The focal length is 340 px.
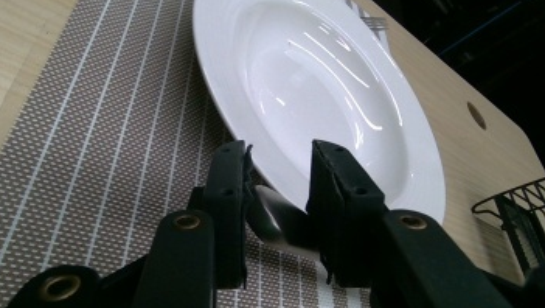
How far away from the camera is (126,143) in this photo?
0.15m

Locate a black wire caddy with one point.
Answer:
(536,207)

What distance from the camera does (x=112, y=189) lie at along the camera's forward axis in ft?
0.44

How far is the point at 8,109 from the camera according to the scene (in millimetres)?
121

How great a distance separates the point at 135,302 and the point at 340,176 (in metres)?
0.06

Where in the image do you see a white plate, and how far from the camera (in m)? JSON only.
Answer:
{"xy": [326, 77], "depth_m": 0.270}

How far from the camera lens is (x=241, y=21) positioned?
20.2 centimetres

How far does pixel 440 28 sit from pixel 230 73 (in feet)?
8.82

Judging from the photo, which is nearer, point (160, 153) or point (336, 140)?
point (160, 153)

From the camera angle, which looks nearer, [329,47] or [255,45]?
[255,45]

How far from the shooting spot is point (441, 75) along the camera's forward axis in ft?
1.67

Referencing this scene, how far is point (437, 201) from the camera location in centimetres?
23.2

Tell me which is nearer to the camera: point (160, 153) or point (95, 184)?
point (95, 184)

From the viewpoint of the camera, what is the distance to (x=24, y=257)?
0.10 meters

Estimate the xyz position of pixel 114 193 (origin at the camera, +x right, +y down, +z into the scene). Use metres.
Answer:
(-0.065, 0.016, 0.133)

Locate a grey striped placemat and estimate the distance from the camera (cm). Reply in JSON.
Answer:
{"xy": [101, 123], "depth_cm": 14.2}

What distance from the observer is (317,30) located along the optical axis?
26.3 cm

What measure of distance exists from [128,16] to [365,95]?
0.18 metres

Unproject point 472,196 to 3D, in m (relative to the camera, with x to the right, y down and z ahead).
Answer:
(0.214, 0.046, 0.373)
